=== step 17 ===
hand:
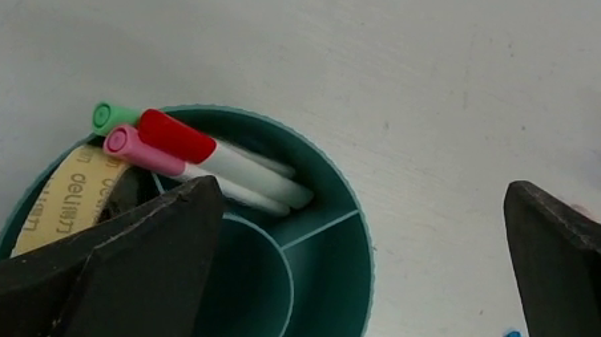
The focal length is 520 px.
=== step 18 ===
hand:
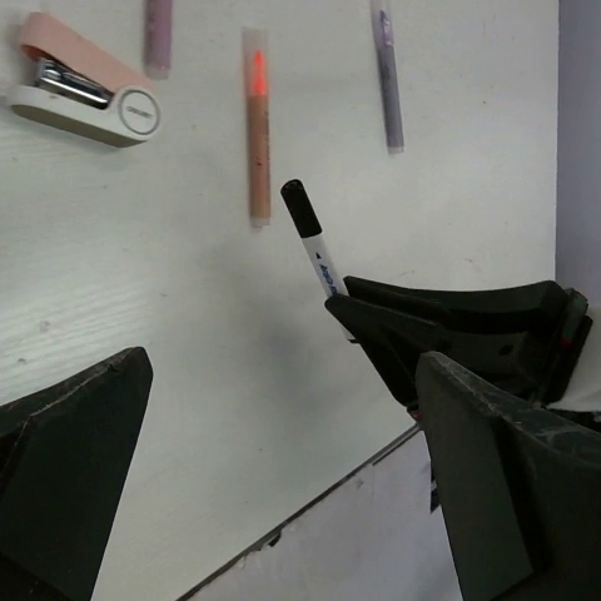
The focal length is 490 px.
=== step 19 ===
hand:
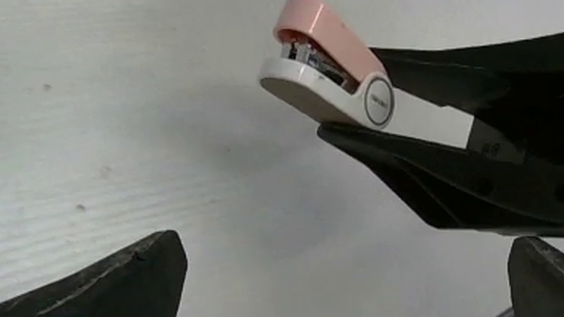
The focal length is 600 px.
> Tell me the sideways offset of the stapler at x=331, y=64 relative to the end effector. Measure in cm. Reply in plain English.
The lateral move that lines the hand up with the stapler at x=331, y=64 is 0.9 centimeters left.
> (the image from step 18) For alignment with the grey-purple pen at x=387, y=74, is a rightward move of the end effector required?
yes
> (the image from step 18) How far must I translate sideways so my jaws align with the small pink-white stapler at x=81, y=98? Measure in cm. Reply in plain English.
The TCP must translate sideways to align with the small pink-white stapler at x=81, y=98, by 9.5 centimeters left.
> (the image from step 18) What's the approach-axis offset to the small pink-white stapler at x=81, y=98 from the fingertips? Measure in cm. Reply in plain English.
The approach depth from the fingertips to the small pink-white stapler at x=81, y=98 is about 13.2 centimeters.
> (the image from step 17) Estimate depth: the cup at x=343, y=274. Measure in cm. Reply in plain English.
In camera coordinates, the cup at x=343, y=274 has a depth of 26.2 centimeters.
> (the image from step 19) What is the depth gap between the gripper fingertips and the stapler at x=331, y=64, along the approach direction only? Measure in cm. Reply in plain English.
The stapler at x=331, y=64 lies ahead of the gripper tips, along the gripper axis, by 11.2 centimeters.
